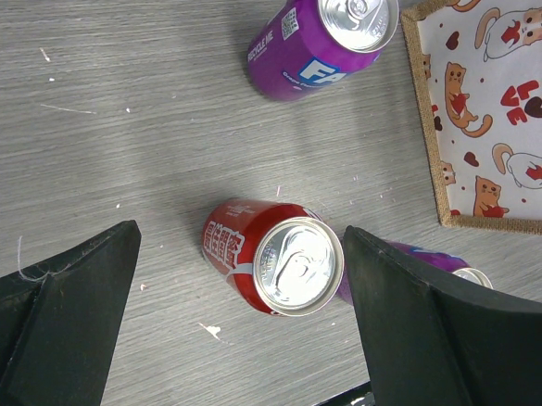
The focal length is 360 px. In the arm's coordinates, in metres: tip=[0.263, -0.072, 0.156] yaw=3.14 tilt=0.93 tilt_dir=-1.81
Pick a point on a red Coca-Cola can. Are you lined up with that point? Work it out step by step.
Red Coca-Cola can: at (275, 251)
Going straight down, the gripper lands at: (186, 212)
Gap right in the picture: about 0.029 m
Gap up in the picture: about -0.014 m
Picture right, in the arm's axes = (cos(yaw), sin(yaw)) = (cos(3.14), sin(3.14)) = (-1.000, 0.002)
Picture up, in the arm's axes = (-sin(yaw), cos(yaw)) = (-0.002, -1.000)
Move = gap right * picture right + gap up * picture up = 0.029 * (-1.000, 0.002) + (-0.014) * (-0.002, -1.000) = (-0.029, 0.014) m
Target = tip + move = (0.263, -0.072) + (-0.029, 0.014) = (0.234, -0.058) m
Length of the move = sqrt((-0.029)^2 + 0.014^2) = 0.032 m
Lined up (within 0.02 m)? 0.032 >= 0.02, so no
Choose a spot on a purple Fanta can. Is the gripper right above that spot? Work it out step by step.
Purple Fanta can: at (336, 20)
Going straight down, the gripper lands at: (186, 212)
Gap right in the picture: about 0.065 m
Gap up in the picture: about 0.113 m
Picture right, in the arm's axes = (cos(yaw), sin(yaw)) = (cos(3.14), sin(3.14)) = (-1.000, 0.002)
Picture up, in the arm's axes = (-sin(yaw), cos(yaw)) = (-0.002, -1.000)
Move = gap right * picture right + gap up * picture up = 0.065 * (-1.000, 0.002) + 0.113 * (-0.002, -1.000) = (-0.065, -0.113) m
Target = tip + move = (0.263, -0.072) + (-0.065, -0.113) = (0.198, -0.185) m
Length of the move = sqrt((-0.065)^2 + (-0.113)^2) = 0.130 m
Lined up (within 0.02 m)? 0.130 >= 0.02, so no
